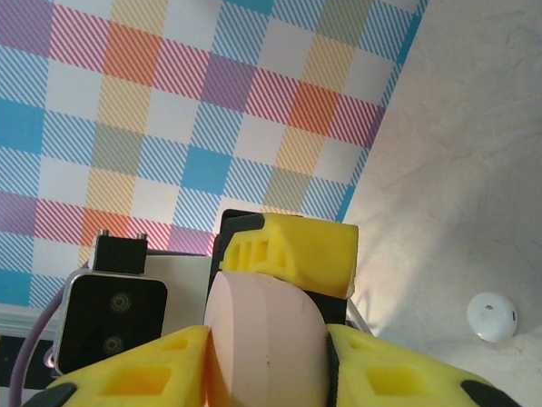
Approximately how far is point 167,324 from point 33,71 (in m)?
0.637

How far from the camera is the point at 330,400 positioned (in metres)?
0.076

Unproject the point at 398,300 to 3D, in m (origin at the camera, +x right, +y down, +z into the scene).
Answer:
(0.187, 0.143, 0.526)

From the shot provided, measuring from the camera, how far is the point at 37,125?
0.634 m

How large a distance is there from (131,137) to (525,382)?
671 millimetres

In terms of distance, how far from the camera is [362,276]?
0.628 metres

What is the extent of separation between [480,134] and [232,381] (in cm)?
47.6

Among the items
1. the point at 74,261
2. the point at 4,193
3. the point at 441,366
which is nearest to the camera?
the point at 441,366

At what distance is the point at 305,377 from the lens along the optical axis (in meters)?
0.074

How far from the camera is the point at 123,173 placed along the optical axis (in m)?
0.691

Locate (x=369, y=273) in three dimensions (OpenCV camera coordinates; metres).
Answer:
(0.168, 0.120, 0.608)

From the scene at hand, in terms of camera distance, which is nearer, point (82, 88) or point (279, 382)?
point (279, 382)

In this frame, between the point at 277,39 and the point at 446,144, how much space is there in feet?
1.161

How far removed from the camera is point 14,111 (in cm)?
62.0

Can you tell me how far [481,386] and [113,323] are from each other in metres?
0.137

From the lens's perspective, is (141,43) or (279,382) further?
(141,43)

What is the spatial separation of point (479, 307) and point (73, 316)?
378mm

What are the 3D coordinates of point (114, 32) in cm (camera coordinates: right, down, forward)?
(-26.8, -29.4, 60.6)

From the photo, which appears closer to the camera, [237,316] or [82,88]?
[237,316]

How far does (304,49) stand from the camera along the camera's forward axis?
0.671m

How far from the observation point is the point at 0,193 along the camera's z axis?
2.177ft

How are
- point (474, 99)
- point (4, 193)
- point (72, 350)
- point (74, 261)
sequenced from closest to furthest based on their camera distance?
1. point (72, 350)
2. point (474, 99)
3. point (4, 193)
4. point (74, 261)

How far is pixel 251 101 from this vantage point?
686 millimetres
